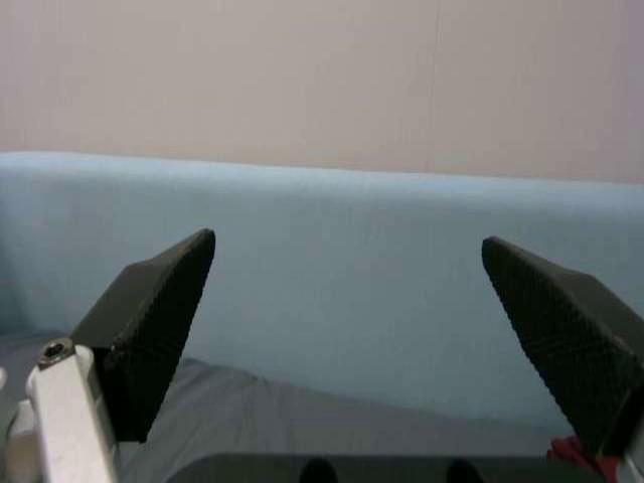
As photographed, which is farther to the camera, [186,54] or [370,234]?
[186,54]

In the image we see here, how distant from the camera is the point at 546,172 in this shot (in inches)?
17.49

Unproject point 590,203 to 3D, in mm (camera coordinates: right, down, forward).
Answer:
(275, -32, 326)

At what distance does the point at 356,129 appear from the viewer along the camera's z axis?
19.15 inches

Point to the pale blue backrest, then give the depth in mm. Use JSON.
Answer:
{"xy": [332, 273], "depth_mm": 397}

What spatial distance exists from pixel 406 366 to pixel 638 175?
1.206 ft

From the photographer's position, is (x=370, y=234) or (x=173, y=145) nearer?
(x=370, y=234)

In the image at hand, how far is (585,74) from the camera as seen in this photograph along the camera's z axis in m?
0.42

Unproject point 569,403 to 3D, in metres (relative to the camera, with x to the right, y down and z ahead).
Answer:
(0.066, 0.031, 0.085)

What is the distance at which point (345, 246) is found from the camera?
15.28 inches

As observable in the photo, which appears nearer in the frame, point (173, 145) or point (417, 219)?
point (417, 219)

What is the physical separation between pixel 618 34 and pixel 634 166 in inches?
5.09

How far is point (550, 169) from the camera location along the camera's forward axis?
0.44 m

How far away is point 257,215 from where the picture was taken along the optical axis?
16.12 inches

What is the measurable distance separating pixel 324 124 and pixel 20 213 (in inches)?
18.98

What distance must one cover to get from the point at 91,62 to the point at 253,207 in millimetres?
398

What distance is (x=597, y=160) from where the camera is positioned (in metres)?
0.43

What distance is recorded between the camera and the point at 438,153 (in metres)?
0.47
